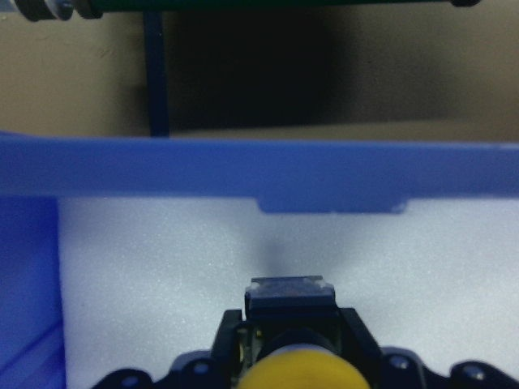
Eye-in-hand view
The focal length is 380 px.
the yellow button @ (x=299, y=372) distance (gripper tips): 0.054 metres
